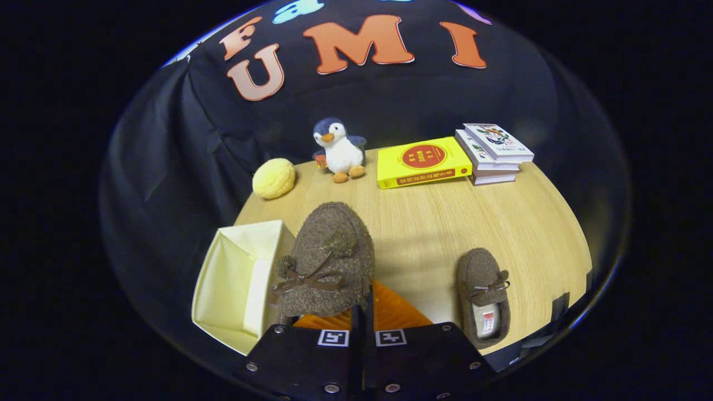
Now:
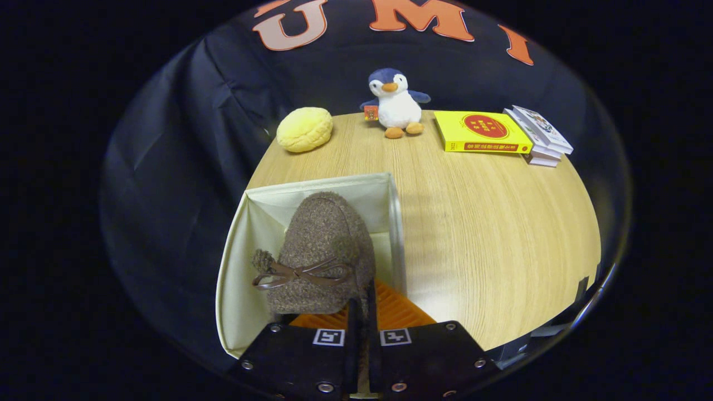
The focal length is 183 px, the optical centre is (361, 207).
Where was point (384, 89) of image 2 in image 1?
[324, 140]
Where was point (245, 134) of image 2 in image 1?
[236, 179]
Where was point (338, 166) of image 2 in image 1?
[295, 210]
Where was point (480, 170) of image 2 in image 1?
[411, 202]
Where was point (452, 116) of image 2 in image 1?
[393, 152]
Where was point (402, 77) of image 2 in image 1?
[338, 125]
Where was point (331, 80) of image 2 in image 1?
[298, 130]
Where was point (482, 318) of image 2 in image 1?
hidden
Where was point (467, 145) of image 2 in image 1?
[399, 180]
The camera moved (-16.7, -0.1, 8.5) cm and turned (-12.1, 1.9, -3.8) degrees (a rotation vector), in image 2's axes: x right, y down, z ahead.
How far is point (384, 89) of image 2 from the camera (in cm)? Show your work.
Same point in image 1: (324, 140)
Lens distortion: too large to triangulate
Depth ≈ 36.1 cm
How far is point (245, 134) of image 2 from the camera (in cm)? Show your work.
Same point in image 1: (236, 179)
Lens distortion: too large to triangulate
Depth ≈ 73.4 cm
